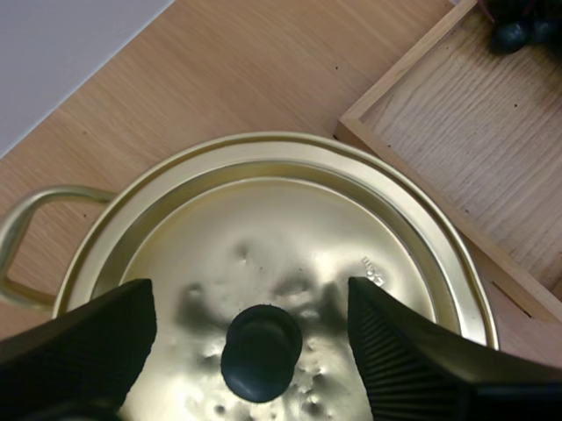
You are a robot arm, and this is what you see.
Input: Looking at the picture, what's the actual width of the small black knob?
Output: approx. 0.023 m
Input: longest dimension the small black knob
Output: approx. 0.033 m
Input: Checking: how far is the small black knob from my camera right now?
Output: approx. 0.103 m
